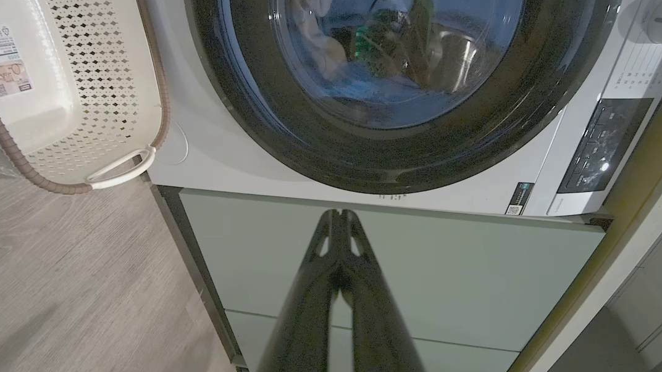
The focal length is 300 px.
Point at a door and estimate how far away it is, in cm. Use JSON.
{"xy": [378, 162], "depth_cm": 43.8}
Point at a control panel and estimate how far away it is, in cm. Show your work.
Location: (604, 144)
Edge pixels: (578, 192), (626, 99)
Size in pixels = sqrt((626 - 578)^2 + (192 - 99)^2) = 105 px
Actual size: about 14.7 cm
Distance = focal length * actual size / size in pixels = 300 * 14.7 / 105 = 42.0 cm
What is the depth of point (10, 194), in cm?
37.5
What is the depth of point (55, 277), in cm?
44.1
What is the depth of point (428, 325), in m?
0.70
